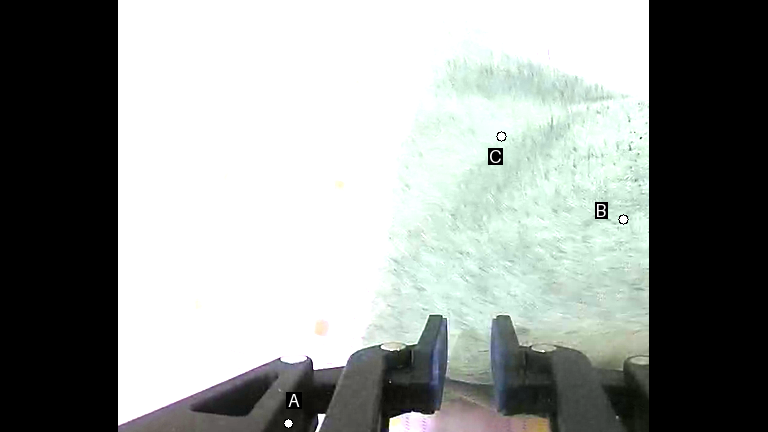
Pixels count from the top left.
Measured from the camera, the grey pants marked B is 19.5 cm away.
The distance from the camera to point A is 8.1 cm.
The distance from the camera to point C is 22.8 cm.
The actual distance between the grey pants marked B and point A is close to 17.7 cm.
